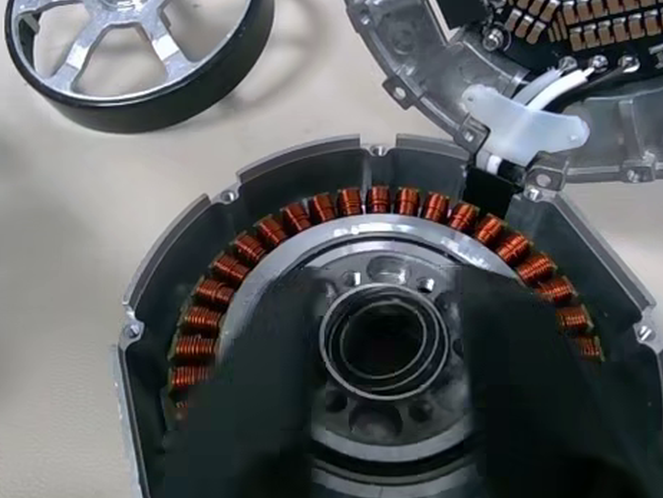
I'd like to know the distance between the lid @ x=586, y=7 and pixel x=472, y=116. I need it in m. Approximately 0.028 m
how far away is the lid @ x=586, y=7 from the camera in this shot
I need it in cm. Approximately 9.1 cm
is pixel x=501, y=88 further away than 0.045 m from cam Yes
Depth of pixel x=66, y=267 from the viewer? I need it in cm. Approximately 14.0 cm
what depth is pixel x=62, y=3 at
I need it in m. Approximately 0.167 m
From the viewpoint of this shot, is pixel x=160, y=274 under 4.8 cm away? No
